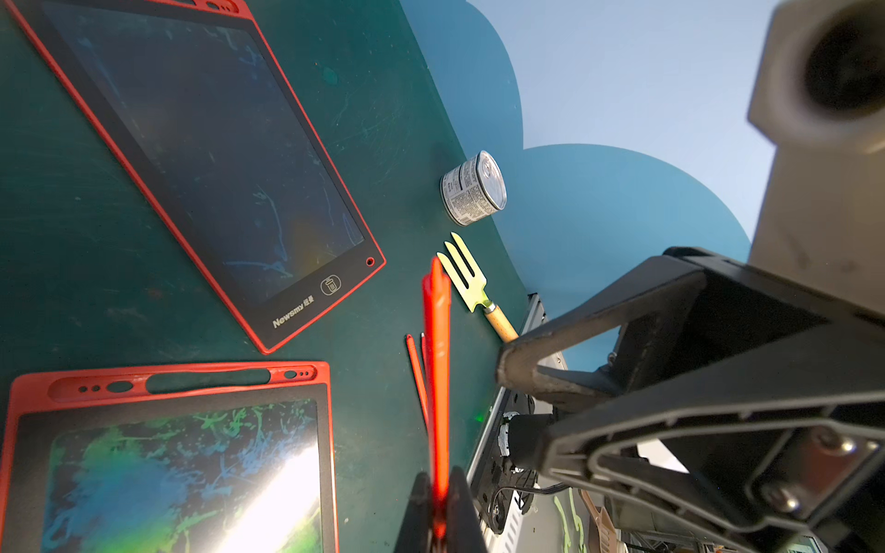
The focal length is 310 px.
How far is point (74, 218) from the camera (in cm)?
14.6
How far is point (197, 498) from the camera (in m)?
0.159
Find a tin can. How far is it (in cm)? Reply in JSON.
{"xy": [474, 189], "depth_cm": 38.2}
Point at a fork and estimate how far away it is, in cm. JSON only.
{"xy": [467, 275], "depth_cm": 40.9}
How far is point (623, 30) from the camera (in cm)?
40.2
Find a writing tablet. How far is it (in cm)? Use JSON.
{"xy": [181, 469], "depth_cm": 15.7}
